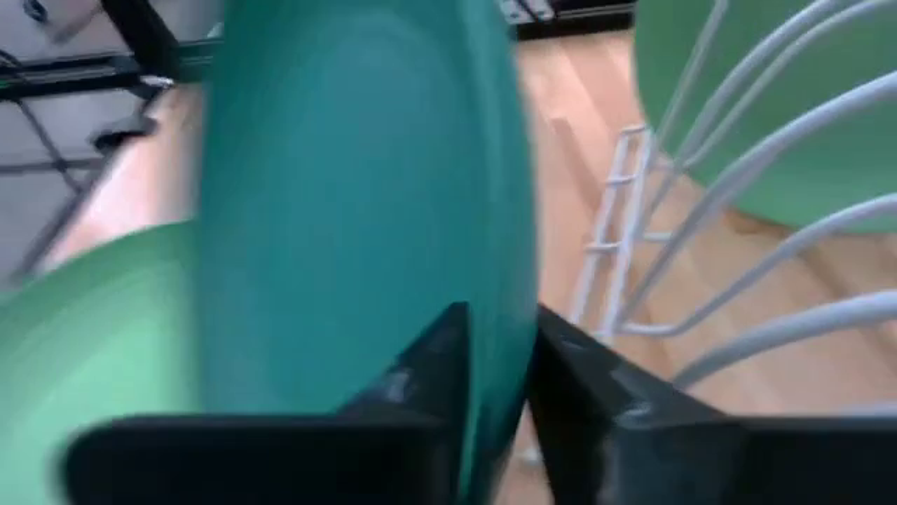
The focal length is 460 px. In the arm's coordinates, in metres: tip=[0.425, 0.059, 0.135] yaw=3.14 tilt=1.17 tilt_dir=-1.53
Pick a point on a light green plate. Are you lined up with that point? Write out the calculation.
Light green plate: pixel (836, 170)
Going straight down, the gripper lands at: (491, 329)
Offset right in the image: about 0.214 m
Offset up in the image: about 0.161 m
Image right, in the arm's axes = (cos(yaw), sin(yaw)) = (cos(3.14), sin(3.14)) = (-1.000, 0.002)
Image up, in the arm's axes = (-sin(yaw), cos(yaw)) = (-0.002, -1.000)
Move = offset right * image right + offset up * image up = 0.214 * (-1.000, 0.002) + 0.161 * (-0.002, -1.000) = (-0.214, -0.161) m
Target = tip + move = (0.425, 0.059) + (-0.214, -0.161) = (0.211, -0.102) m
Distance to move = sqrt((-0.214)^2 + (-0.161)^2) = 0.268 m
Lined up (within 0.02 m)? 0.268 >= 0.02, so no
